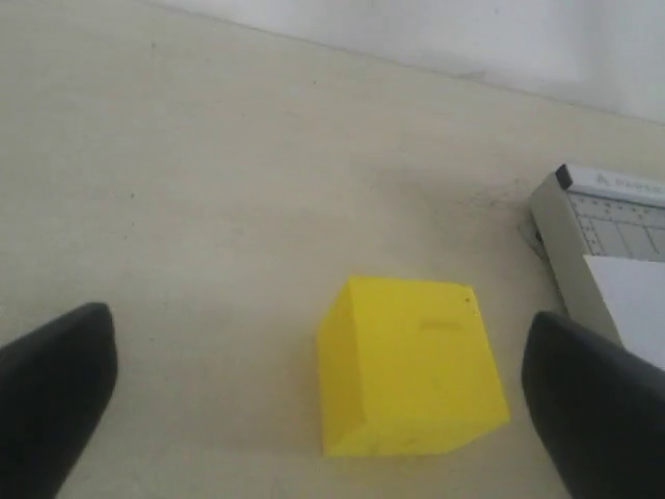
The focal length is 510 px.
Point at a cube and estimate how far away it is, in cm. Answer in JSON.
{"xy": [409, 379], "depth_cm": 19.8}
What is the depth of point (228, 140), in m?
0.341
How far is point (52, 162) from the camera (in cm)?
29.6
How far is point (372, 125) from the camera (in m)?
0.389
